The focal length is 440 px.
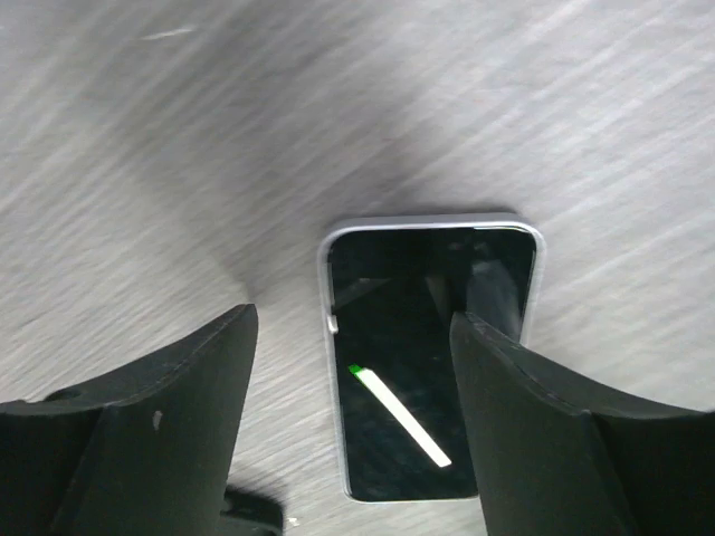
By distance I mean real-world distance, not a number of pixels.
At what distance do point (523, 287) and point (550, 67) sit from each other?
0.069m

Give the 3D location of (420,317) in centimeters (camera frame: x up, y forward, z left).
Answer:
(-1.8, 15.4, -2.2)

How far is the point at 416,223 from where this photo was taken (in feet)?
0.447

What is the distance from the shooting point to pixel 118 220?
136 mm

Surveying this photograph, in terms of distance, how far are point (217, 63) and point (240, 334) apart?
7.7 centimetres

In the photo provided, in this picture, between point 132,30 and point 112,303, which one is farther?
point 112,303

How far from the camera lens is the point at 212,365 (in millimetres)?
108

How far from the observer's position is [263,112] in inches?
4.82

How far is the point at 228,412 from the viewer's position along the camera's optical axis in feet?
0.400

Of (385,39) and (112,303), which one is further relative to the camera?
(112,303)

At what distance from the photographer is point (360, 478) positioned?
0.653ft

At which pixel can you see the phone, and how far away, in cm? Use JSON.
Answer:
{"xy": [430, 359], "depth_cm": 16.4}

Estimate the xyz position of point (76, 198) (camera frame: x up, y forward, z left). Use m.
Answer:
(0.021, 0.132, 0.086)

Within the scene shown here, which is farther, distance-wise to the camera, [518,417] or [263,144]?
[263,144]

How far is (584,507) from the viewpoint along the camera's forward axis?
0.217ft

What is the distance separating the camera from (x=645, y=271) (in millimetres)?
157

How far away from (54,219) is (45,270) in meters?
0.021

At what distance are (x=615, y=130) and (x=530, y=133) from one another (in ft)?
0.086
